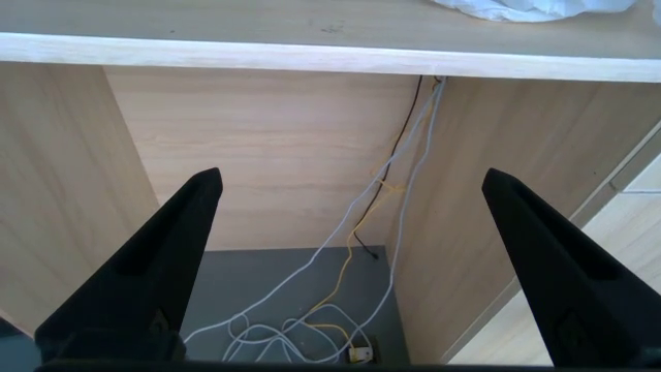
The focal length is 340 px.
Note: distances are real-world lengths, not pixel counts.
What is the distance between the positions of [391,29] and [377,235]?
107.5 centimetres

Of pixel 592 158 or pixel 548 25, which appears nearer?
pixel 548 25

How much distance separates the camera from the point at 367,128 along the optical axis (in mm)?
942

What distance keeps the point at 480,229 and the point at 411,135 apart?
36.7 cm

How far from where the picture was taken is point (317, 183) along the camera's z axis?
1088mm

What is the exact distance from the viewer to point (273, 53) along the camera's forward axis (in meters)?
0.24

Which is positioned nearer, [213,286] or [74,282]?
[74,282]

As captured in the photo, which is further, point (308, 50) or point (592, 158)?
point (592, 158)

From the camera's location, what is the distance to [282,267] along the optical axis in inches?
49.57

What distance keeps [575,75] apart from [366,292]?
1056 mm

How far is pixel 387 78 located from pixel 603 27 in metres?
0.55

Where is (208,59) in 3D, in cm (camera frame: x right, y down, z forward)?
(-8.5, -9.5, 23.9)

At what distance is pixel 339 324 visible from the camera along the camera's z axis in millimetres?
1143

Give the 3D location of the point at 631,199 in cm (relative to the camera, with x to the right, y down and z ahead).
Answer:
(36.5, 0.7, 40.0)

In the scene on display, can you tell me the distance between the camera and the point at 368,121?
3.032 feet

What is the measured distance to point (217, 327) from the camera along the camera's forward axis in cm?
111.6

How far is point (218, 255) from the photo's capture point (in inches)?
50.28

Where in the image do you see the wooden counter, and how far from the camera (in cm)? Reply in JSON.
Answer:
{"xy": [207, 47], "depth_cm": 23.4}
